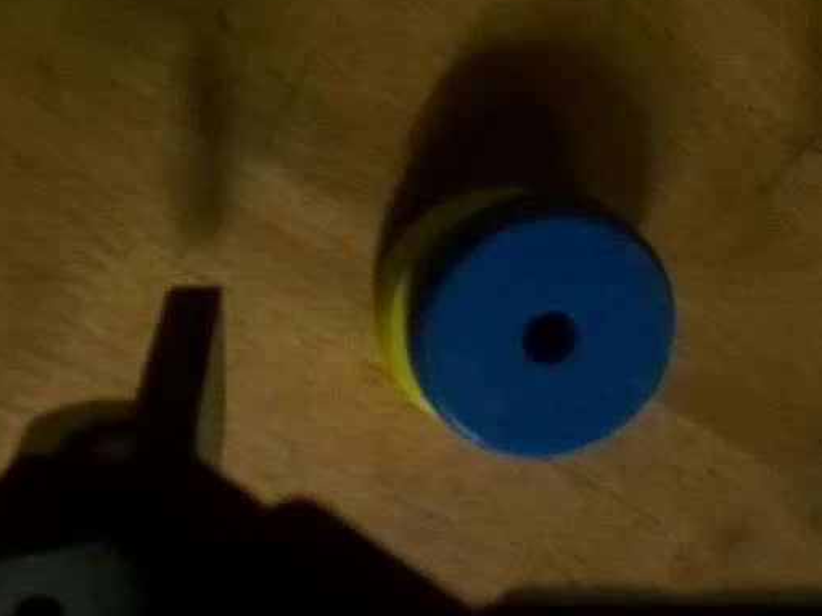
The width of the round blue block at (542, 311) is 35 millimeters.
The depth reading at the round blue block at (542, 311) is 154 millimeters.
